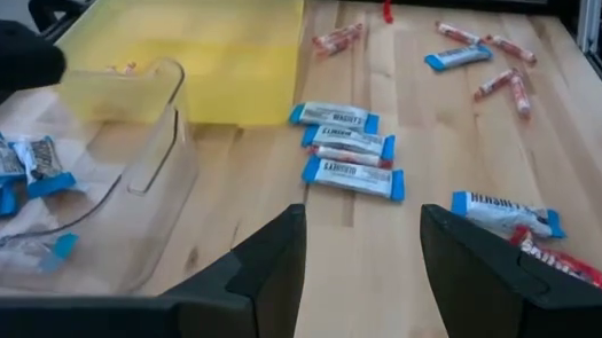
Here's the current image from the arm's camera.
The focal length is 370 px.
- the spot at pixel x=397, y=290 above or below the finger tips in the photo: below
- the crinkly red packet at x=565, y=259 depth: 30 cm
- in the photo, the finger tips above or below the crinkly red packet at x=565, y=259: above
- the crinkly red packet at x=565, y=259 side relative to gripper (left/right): right
